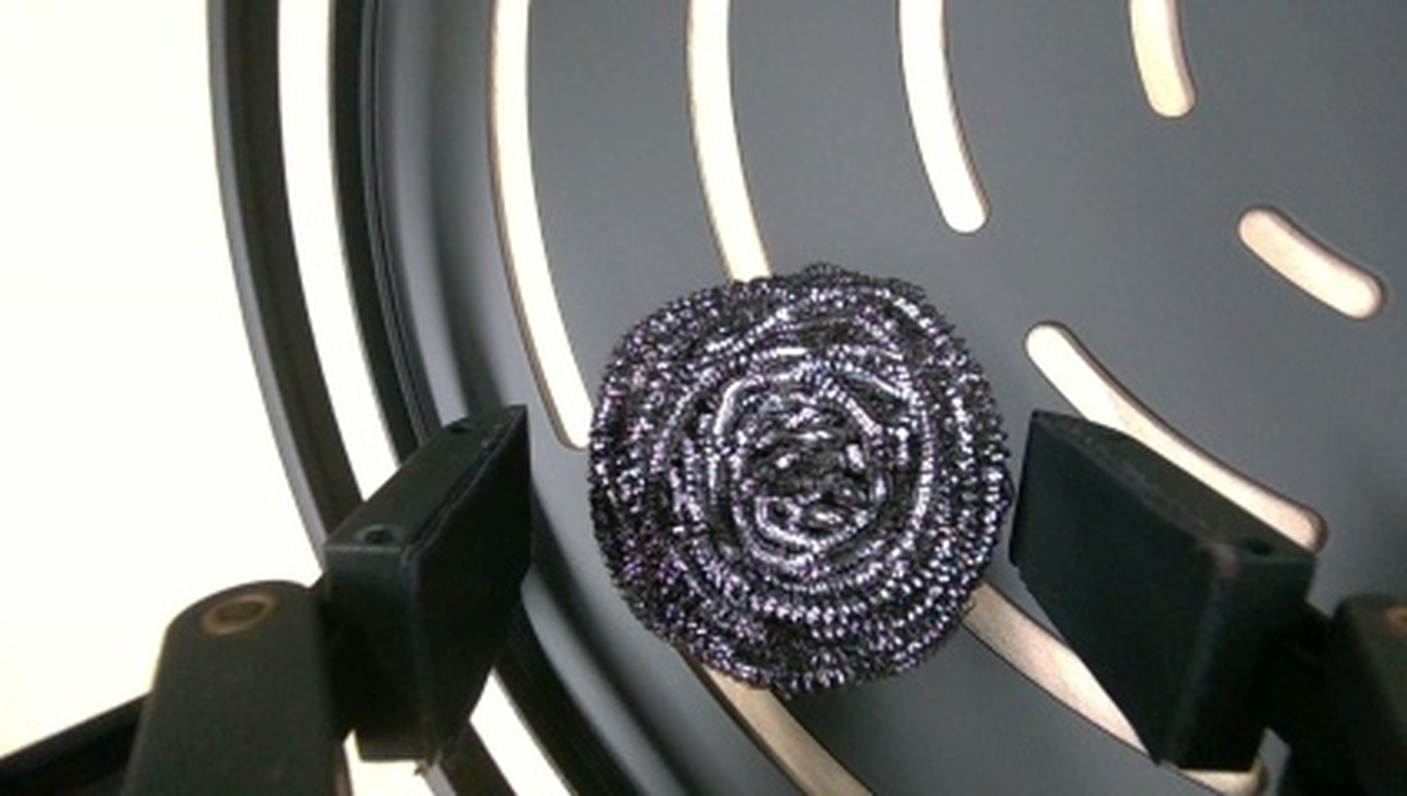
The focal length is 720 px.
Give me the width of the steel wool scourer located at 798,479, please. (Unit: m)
I'd estimate 0.054m.
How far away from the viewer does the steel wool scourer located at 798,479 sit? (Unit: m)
0.092m.
